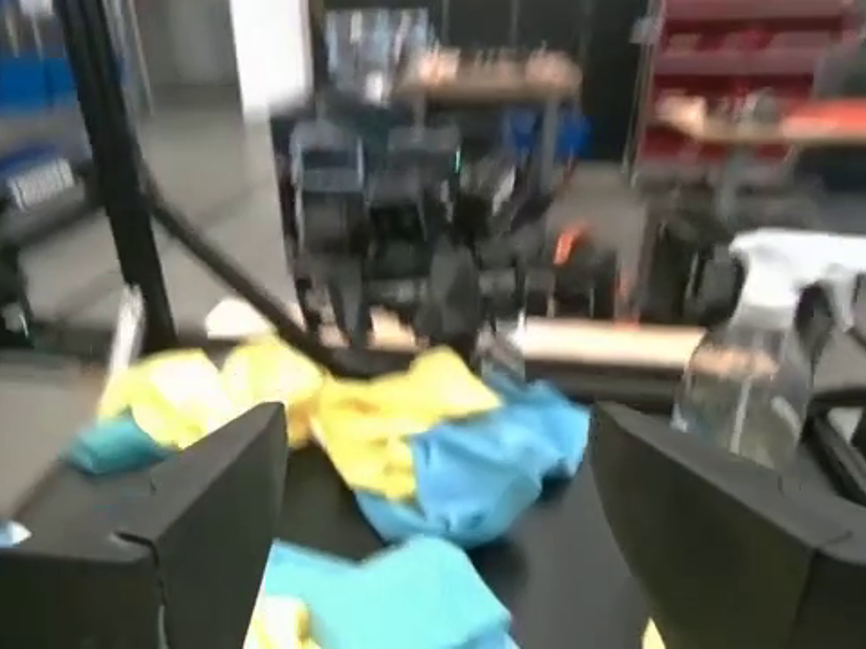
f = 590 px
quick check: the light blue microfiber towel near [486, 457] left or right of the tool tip Right.
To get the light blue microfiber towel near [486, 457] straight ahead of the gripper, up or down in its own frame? Down.
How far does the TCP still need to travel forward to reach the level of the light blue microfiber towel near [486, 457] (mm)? 324 millimeters.
